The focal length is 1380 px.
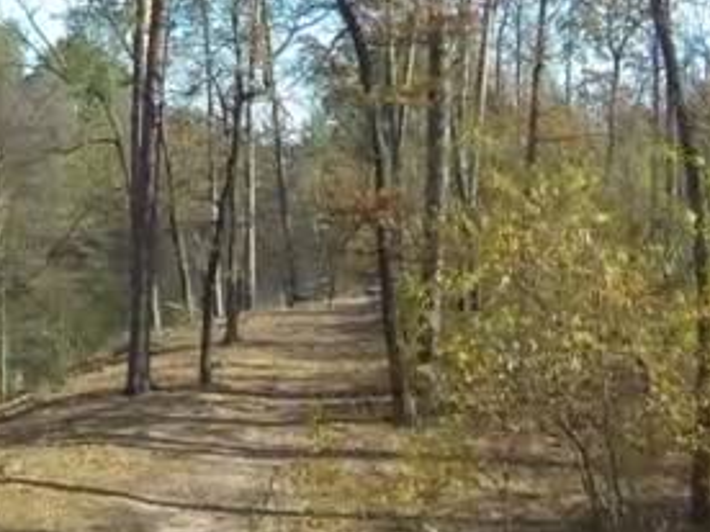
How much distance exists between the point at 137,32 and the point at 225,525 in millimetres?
10112

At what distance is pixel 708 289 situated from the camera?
809 cm

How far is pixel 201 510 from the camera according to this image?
44.4 ft

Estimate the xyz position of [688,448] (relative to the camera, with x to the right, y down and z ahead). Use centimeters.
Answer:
(189, 104, 781)

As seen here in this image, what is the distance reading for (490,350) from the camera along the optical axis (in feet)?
23.5

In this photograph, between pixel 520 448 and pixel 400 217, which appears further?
pixel 400 217

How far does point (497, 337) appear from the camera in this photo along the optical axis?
7.16m

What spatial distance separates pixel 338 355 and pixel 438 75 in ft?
36.4

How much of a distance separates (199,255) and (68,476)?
129 feet

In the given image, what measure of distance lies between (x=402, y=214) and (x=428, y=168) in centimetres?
105

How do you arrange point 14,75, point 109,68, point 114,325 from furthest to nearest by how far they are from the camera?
point 114,325, point 14,75, point 109,68

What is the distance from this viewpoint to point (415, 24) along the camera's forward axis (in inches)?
648

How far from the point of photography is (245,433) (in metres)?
17.3

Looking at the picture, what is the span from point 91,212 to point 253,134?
5.91 m

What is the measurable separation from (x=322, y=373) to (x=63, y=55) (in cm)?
926

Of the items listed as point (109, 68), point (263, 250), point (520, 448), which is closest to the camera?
point (520, 448)

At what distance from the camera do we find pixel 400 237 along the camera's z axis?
1608cm

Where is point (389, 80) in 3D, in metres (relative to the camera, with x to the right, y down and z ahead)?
(0.46, -2.44, 18.12)

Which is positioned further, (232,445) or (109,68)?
(109,68)

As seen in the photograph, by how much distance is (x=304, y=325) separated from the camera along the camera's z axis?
3457cm

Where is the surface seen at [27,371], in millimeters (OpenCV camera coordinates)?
(-8674, 2787, 36394)

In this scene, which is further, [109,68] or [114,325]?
[114,325]

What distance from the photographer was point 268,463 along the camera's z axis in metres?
15.6
